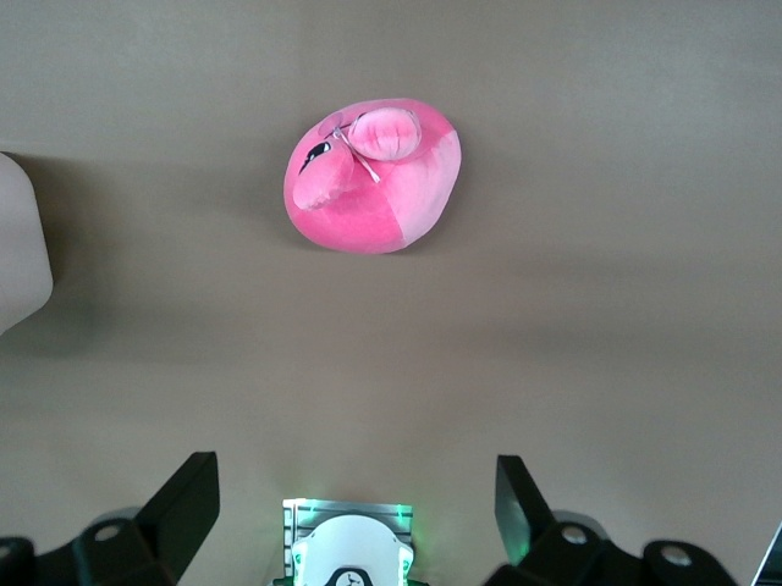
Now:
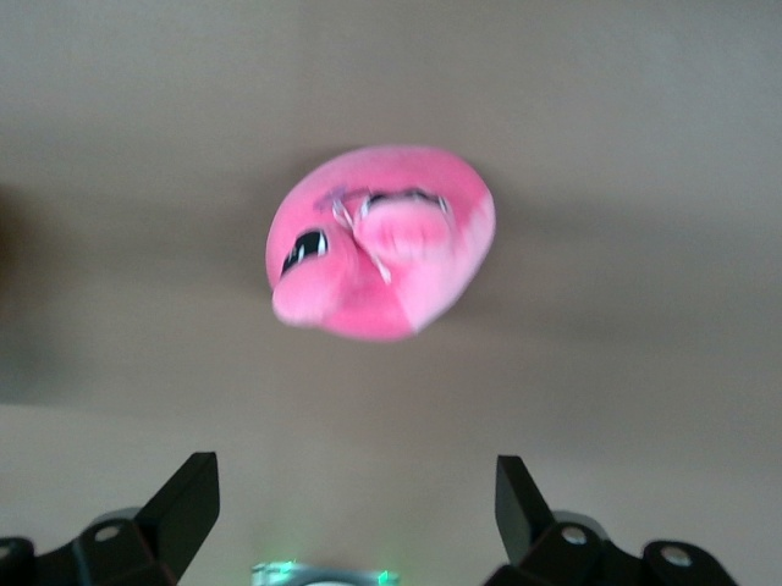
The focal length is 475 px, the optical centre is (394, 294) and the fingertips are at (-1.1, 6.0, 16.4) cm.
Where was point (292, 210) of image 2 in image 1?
[304, 145]
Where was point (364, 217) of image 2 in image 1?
[355, 126]
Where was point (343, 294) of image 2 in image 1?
[343, 182]
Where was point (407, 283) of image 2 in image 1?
[392, 187]
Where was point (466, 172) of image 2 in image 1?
[435, 114]
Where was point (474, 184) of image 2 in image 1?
[442, 123]
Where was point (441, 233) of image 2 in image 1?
[411, 130]
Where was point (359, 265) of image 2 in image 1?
[355, 171]
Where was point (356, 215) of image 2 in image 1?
[349, 131]
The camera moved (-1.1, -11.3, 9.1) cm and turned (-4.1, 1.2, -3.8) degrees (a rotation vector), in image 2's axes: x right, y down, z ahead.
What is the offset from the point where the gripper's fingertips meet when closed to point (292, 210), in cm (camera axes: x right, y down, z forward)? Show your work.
Match in image 1: (304, 145)
Lens distortion: small
With the camera's turn undone = (304, 145) rotated by (4.1, -1.2, 3.8) degrees = (303, 100)
Parallax in y = 100 - 210 = -110 px
Pixels from centre = 100 - 294 = -194 px
Depth = (focal length × move down - pixels from centre × move ahead) / parallax = (475 × (-11.3) - (-194) × 9.1) / (-110) = (-5367.5 - (-1765.4)) / (-110) = -3602.1 / (-110) = 32.7 cm
Right of the camera = (x - centre x) × depth / focal length = (292 - 394) × 32.7 / 475 = -7.0 cm
Down from the camera = (y - centre y) × depth / focal length = (210 - 294) × 32.7 / 475 = -5.8 cm
Offset = (right, down, depth) - fingertips = (-7.0, -5.8, 32.7) - (-1.1, 6.0, 16.4) = (-5.9, -11.8, 16.3) cm
Between the fingers? no
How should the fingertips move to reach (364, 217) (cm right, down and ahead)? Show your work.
Match in image 1: (355, 126)
Lens distortion: small
With the camera's turn undone = (355, 126) rotated by (4.1, -1.2, 3.8) degrees = (356, 84)
Parallax in y = 84 - 217 = -133 px
Pixels from centre = 84 - 294 = -210 px
Depth = (focal length × move down - pixels from centre × move ahead) / parallax = (475 × (-11.3) - (-210) × 9.1) / (-133) = (-5367.5 - (-1911)) / (-133) = -3456.5 / (-133) = 26.0 cm
Right of the camera = (x - centre x) × depth / focal length = (364 - 394) × 26.0 / 475 = -1.6 cm
Down from the camera = (y - centre y) × depth / focal length = (217 - 294) × 26.0 / 475 = -4.2 cm
Offset = (right, down, depth) - fingertips = (-1.6, -4.2, 26.0) - (-1.1, 6.0, 16.4) = (-0.5, -10.2, 9.6) cm
Between the fingers? no
